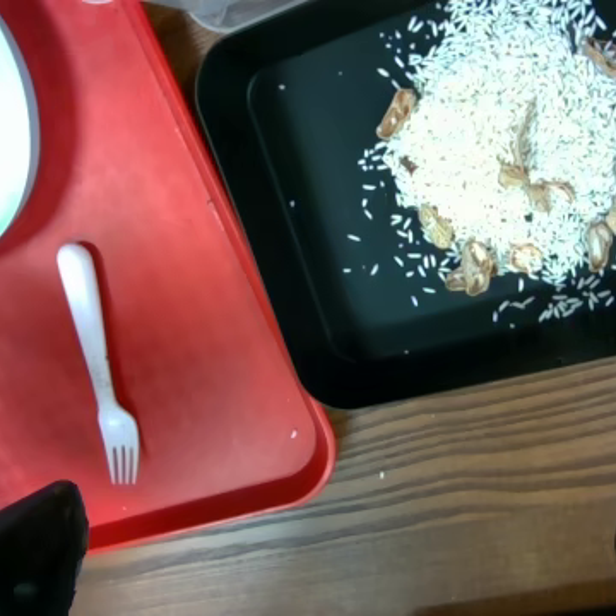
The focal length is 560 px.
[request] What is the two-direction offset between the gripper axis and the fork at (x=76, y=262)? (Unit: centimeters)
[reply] left 16.3 cm, down 4.0 cm
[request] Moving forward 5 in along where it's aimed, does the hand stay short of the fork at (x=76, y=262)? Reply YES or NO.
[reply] YES
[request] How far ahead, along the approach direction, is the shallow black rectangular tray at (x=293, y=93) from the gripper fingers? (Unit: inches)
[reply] about 8.9 in
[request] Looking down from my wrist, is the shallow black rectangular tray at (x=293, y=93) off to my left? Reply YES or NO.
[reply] YES
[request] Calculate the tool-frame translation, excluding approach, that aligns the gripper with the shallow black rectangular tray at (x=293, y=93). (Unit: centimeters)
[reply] left 3.0 cm, up 5.3 cm
